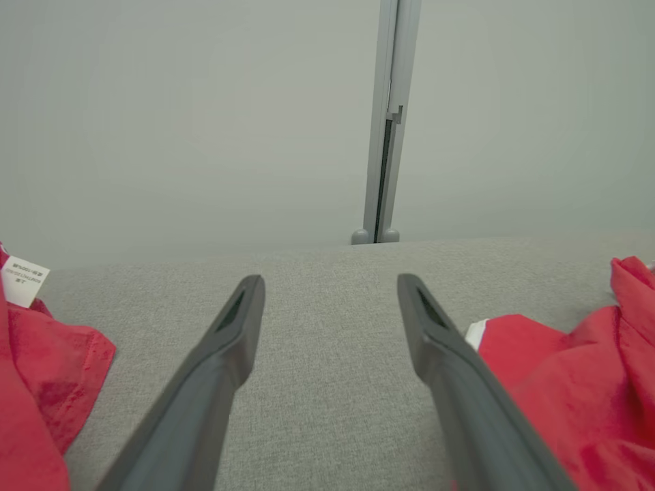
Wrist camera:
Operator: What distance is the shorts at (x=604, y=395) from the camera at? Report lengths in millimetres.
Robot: Roughly 164 millimetres.
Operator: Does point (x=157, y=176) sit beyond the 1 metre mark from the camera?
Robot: No.
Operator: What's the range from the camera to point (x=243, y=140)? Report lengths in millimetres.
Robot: Roughly 653 millimetres.
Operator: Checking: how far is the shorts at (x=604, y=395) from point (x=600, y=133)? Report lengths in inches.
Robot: Roughly 33.1 inches.
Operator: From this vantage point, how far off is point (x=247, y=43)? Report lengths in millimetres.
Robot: Roughly 583 millimetres.
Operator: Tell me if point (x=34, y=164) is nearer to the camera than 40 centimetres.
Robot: No.
